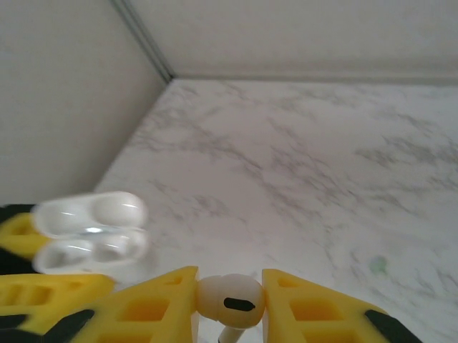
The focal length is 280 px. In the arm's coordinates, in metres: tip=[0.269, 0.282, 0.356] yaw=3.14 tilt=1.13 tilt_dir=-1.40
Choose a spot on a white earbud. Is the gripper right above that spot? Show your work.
White earbud: pixel (230, 304)
Spot straight below the gripper: (230, 280)
Error right in the picture ≈ 0.004 m
Error up in the picture ≈ -0.009 m
Picture right, in the arm's axes = (cos(yaw), sin(yaw)) = (cos(3.14), sin(3.14)) = (-1.000, 0.002)
Picture up, in the arm's axes = (-sin(yaw), cos(yaw)) = (-0.002, -1.000)
Move = error right × picture right + error up × picture up = 0.004 × (-1.000, 0.002) + (-0.009) × (-0.002, -1.000) = (-0.004, 0.009) m
Goal = tip + move = (0.269, 0.282) + (-0.004, 0.009) = (0.265, 0.291) m
Length of the move = √((-0.004)² + 0.009²) = 0.010 m
Lined up (within 0.02 m)? 0.010 < 0.02, so yes
